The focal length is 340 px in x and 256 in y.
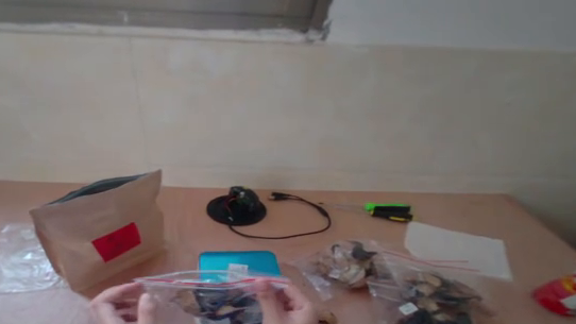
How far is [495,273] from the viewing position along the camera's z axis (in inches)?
24.63

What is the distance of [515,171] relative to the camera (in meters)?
0.853

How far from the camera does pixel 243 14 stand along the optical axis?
0.592 meters

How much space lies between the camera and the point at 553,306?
0.543 m

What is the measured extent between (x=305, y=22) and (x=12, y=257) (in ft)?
2.238

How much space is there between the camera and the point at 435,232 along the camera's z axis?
71.9cm

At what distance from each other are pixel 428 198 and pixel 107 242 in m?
0.700

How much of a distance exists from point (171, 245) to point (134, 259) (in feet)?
0.342

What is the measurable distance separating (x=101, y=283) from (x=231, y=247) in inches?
9.33

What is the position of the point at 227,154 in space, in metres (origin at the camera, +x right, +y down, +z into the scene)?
(-0.127, -0.019, 0.722)

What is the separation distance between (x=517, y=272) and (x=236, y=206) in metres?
0.516

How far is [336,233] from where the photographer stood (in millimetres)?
668

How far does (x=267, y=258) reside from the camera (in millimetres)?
537

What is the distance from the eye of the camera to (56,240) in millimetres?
358

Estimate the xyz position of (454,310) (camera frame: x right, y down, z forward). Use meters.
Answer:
(0.231, 0.274, 0.473)

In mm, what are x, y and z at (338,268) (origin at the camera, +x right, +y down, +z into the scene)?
(82, 224, 528)

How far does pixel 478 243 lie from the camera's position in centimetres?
70.2
